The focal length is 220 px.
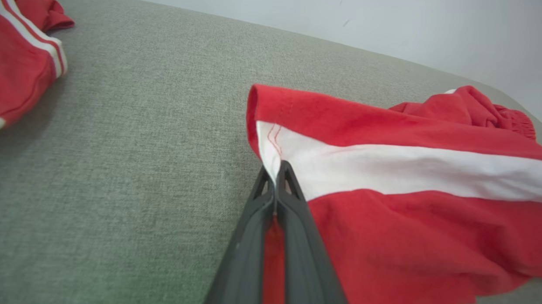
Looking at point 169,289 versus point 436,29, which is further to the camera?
point 436,29

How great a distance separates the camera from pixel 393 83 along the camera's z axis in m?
0.277

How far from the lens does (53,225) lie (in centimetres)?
9.4

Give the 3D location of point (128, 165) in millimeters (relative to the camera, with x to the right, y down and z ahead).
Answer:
(-80, 8, 118)

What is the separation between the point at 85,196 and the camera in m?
0.104

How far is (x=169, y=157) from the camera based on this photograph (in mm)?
127

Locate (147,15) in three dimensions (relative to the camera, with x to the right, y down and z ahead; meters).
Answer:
(-0.147, -0.163, 0.241)

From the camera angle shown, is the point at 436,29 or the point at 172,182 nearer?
the point at 172,182

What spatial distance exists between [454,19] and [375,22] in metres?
0.214

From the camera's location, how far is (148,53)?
18.3 cm

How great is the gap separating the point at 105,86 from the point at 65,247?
0.108 m

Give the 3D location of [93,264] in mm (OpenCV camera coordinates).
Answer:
(-79, 50, 91)

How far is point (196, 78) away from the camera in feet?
0.576

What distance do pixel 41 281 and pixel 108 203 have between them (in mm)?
39

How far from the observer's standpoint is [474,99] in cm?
20.1

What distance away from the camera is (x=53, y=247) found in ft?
0.295

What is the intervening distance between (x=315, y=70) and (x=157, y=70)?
16.3 centimetres

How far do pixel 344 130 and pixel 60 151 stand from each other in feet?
0.527

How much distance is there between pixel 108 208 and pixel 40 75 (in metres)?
0.086

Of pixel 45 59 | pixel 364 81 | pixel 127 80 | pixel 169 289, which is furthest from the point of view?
pixel 364 81

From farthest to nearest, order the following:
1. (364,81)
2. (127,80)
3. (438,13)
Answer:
(438,13)
(364,81)
(127,80)

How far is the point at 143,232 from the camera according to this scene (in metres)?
0.103

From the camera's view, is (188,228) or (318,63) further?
(318,63)
